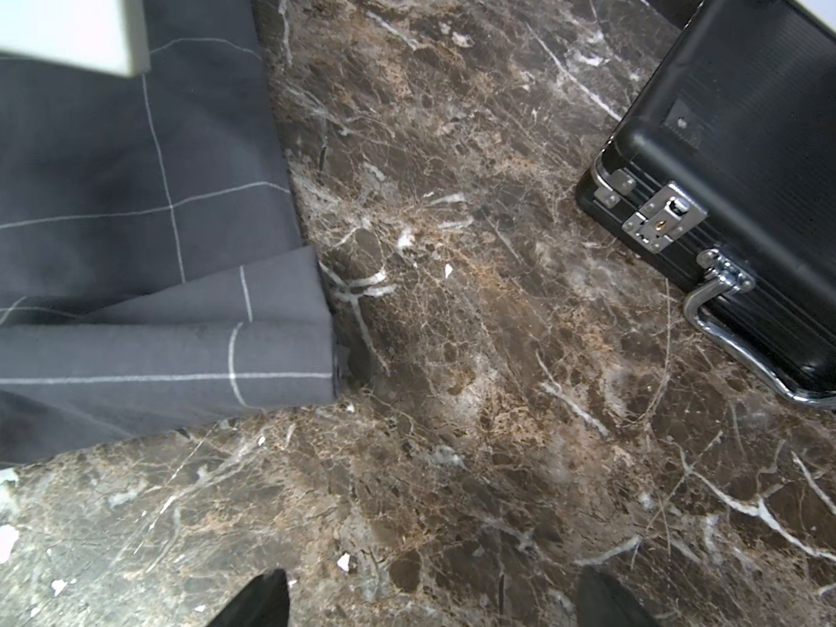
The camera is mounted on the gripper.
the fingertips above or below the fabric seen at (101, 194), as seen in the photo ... Below.
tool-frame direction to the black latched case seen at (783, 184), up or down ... Up.
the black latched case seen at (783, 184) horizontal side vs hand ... Right.
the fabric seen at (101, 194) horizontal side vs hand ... Left.
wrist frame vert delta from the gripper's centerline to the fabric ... Up by 0.068 metres.
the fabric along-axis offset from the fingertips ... 0.155 metres.
